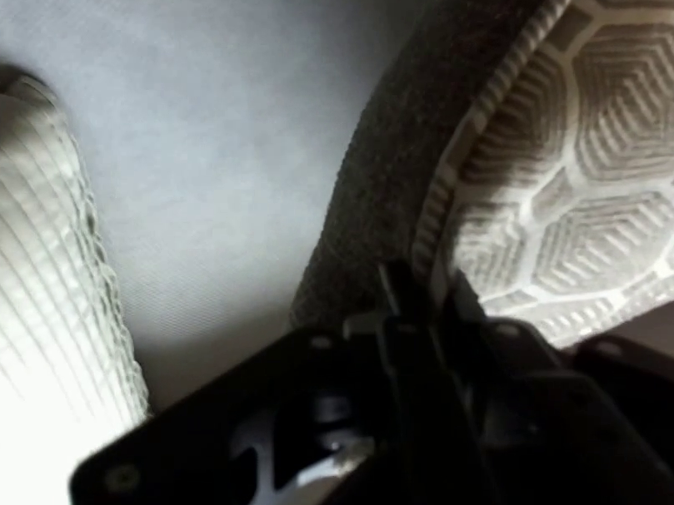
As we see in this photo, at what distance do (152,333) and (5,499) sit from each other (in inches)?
7.47

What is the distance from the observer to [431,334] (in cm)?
12.9

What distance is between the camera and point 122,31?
15.45 inches

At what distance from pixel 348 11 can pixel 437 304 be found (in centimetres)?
32.6

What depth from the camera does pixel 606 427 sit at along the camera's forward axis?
94mm

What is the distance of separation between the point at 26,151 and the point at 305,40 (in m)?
0.201

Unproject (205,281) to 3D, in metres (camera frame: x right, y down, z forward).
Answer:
(-0.119, 0.026, 0.544)

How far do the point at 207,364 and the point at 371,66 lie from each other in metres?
0.340

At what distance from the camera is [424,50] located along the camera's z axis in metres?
0.177

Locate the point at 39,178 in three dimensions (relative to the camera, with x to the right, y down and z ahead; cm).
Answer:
(-19.0, -4.7, 37.8)

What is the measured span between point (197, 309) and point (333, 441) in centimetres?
46.0

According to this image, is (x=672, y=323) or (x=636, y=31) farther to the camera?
(x=672, y=323)

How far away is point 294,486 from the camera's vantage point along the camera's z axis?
11.5 cm

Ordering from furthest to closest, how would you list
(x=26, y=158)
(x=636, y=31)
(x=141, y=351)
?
(x=141, y=351), (x=26, y=158), (x=636, y=31)

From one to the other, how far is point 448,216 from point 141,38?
31.9 cm

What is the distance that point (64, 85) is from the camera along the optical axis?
40.5cm

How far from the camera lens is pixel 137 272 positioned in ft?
1.706

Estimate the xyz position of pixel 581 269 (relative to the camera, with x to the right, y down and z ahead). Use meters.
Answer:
(0.074, 0.005, 0.193)

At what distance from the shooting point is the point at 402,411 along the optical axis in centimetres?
9.4

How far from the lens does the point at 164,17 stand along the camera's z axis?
0.394 meters

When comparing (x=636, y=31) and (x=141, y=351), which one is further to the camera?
(x=141, y=351)

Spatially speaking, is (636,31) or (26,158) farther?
(26,158)

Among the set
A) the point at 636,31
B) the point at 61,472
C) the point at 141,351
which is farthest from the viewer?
the point at 141,351
